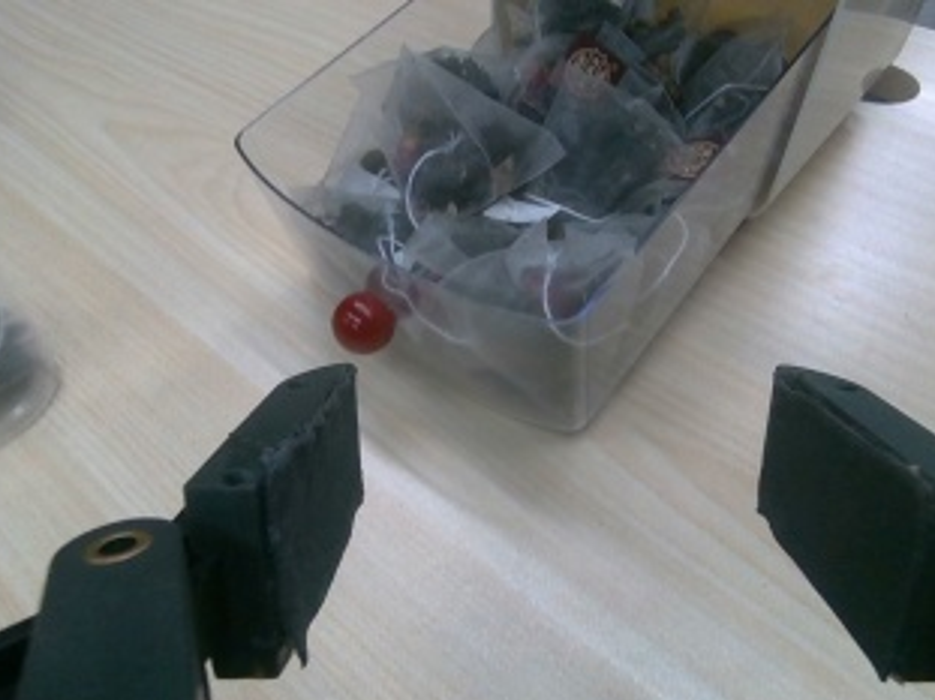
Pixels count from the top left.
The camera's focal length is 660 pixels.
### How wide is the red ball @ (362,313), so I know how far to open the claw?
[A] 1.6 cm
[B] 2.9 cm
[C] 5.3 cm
[A]

